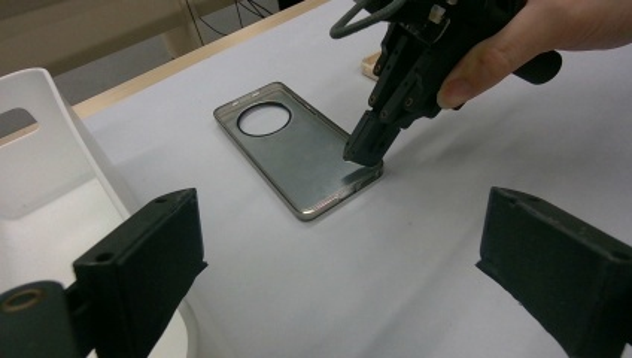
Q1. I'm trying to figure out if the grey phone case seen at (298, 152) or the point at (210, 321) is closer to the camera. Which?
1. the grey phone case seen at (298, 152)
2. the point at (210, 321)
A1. 2. the point at (210, 321)

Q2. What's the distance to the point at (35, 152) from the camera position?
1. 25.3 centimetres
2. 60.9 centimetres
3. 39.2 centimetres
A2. 1. 25.3 centimetres

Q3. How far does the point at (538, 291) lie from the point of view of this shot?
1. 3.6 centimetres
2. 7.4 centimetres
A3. 2. 7.4 centimetres

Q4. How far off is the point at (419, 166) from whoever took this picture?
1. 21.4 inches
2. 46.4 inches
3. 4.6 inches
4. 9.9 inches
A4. 4. 9.9 inches

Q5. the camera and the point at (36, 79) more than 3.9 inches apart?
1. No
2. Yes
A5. 2. Yes

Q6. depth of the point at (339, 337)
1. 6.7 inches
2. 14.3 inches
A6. 1. 6.7 inches

